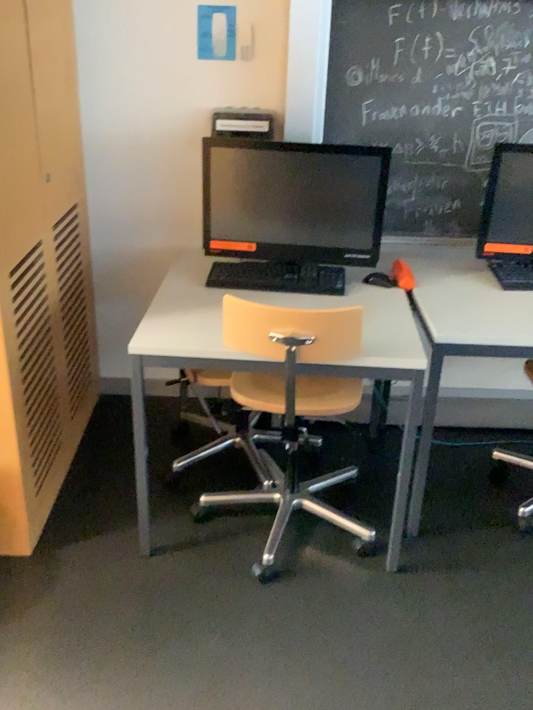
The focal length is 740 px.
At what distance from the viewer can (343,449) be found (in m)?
2.87

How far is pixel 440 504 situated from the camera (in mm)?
2559

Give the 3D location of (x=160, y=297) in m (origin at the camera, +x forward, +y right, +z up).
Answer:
(2.27, -0.33, 0.18)

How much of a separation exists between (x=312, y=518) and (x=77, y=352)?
1062 millimetres

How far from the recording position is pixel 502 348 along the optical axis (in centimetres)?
211

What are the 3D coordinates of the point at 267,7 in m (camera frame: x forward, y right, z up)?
(2.56, 0.00, 1.22)

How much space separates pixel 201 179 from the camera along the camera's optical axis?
2.38 m

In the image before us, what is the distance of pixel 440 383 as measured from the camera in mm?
3236

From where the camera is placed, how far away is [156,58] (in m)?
2.64

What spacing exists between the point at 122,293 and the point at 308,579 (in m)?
1.44

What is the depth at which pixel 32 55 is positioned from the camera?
6.98 ft

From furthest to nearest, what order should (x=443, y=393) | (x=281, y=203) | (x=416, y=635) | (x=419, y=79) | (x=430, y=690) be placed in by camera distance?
1. (x=443, y=393)
2. (x=419, y=79)
3. (x=281, y=203)
4. (x=416, y=635)
5. (x=430, y=690)

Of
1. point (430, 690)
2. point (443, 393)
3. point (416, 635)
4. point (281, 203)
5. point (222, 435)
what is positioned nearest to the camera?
point (430, 690)

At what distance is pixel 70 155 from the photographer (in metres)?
2.50

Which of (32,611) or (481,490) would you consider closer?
(32,611)

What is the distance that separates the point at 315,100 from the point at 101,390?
5.09ft

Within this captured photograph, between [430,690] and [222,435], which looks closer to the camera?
[430,690]

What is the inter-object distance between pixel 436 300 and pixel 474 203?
609 mm

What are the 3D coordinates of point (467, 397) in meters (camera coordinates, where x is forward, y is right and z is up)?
(3.18, 0.87, -0.18)

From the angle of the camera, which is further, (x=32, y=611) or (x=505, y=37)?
(x=505, y=37)

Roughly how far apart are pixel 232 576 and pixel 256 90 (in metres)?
1.71

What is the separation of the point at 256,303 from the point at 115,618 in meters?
0.96

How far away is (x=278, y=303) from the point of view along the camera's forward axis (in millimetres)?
1964
